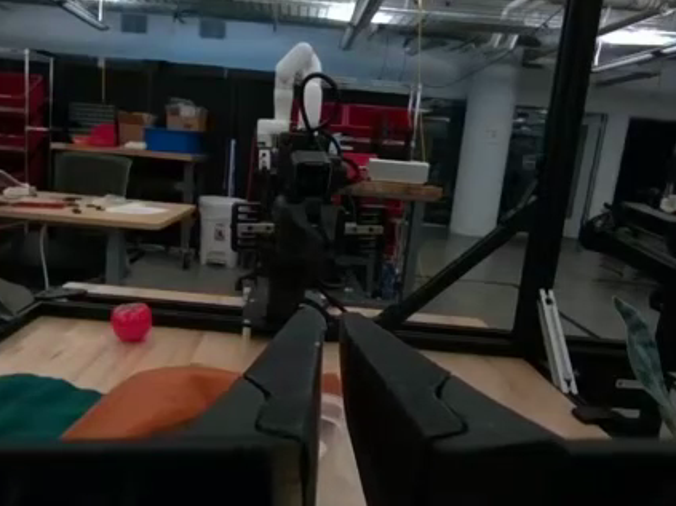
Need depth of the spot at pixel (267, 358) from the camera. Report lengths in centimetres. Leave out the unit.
8.0
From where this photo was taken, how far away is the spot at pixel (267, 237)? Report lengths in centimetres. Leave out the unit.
58.7
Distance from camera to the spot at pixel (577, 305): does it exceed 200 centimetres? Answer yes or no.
yes
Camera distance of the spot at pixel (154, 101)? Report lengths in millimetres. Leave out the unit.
4536
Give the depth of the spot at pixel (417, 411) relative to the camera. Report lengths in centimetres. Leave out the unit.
6.7
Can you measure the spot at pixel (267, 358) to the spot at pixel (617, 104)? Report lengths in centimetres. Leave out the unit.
591.1
